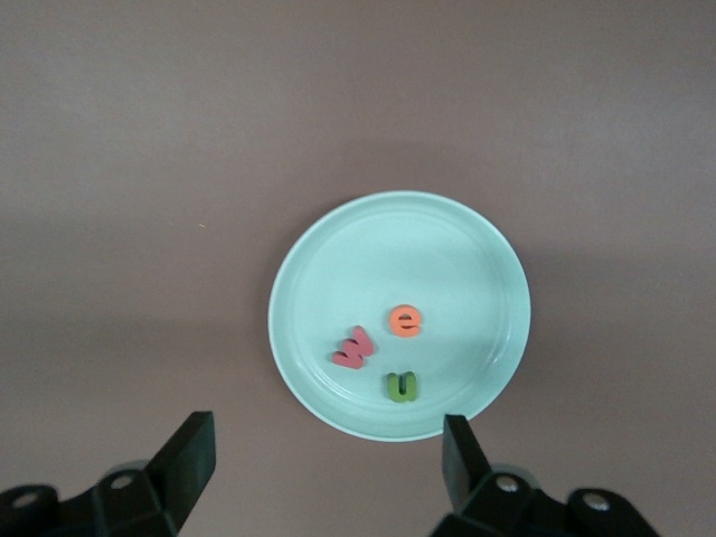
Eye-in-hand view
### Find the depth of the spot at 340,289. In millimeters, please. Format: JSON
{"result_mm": 341}

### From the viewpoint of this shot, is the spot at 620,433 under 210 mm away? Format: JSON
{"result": false}

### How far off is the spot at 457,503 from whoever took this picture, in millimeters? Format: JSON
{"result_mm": 129}

